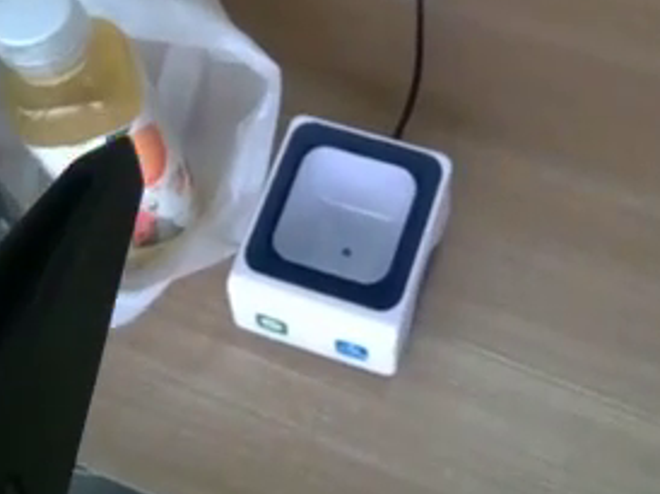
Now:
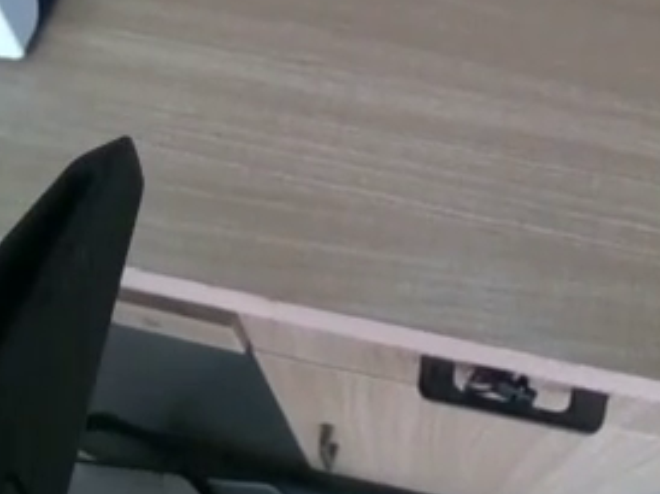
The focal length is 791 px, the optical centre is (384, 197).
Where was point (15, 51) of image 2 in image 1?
[388, 369]
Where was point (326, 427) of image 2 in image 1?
out of view
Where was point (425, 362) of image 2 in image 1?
out of view
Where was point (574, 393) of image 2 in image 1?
out of view
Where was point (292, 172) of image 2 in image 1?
out of view
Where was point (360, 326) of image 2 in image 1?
out of view
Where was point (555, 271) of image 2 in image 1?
out of view
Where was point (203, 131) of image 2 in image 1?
[573, 489]
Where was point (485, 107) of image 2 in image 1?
out of view
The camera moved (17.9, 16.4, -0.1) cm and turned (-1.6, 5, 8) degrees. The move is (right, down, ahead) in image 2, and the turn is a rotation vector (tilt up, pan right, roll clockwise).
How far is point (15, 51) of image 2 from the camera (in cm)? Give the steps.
Match in image 1: (388, 369)
Lens distortion: small
Corrected for the turn = (388, 369) rotated by (1.6, -5, -8) degrees = (342, 349)
Shift in x = 342 - 15 = 327 px
Pixels from centre = 342 - 384 = -42 px
Depth = (focal length · move right - pixels from centre · move ahead) / shift = (791 · 17.9 - (-42) · (-0.1)) / 327 = (14158.9 - 4.2) / 327 = 14154.7 / 327 = 43.3 cm
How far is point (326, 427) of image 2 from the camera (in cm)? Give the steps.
Match in image 1: out of view, so can't triangulate
Depth by eye ≈ 67.8 cm
